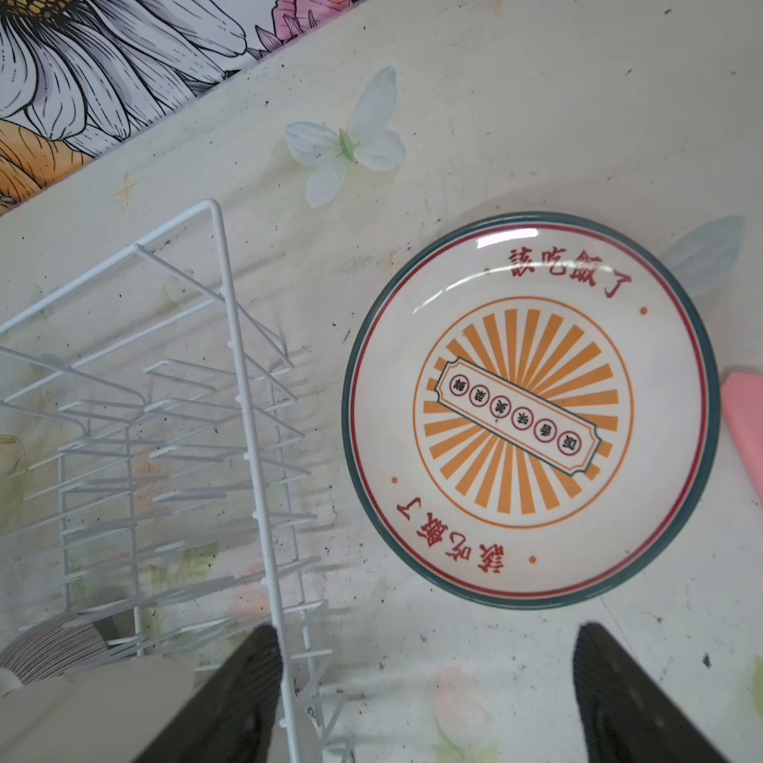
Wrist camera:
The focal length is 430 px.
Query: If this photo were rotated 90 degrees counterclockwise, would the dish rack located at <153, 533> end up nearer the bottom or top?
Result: bottom
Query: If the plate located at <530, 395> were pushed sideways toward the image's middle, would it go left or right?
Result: left
